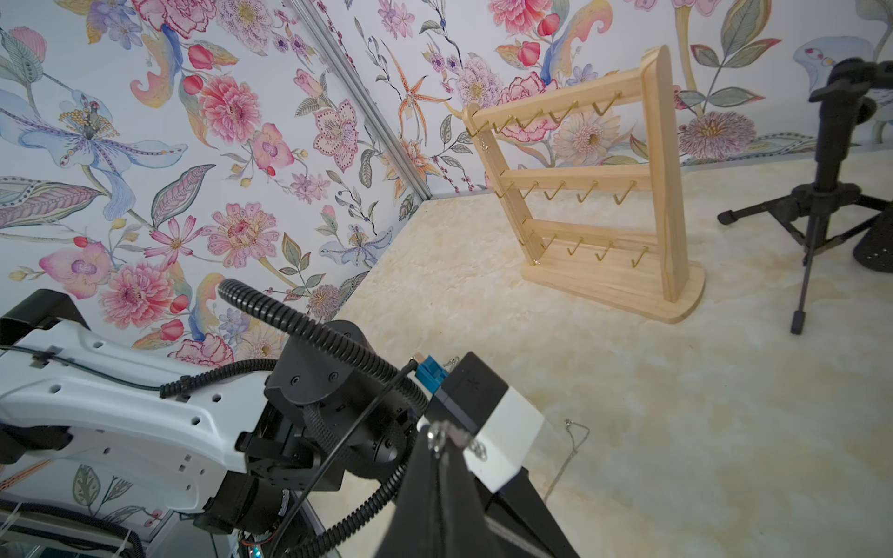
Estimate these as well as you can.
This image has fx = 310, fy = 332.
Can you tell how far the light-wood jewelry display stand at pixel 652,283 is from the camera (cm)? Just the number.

40.9

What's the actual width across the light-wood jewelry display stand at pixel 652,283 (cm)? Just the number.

23.0

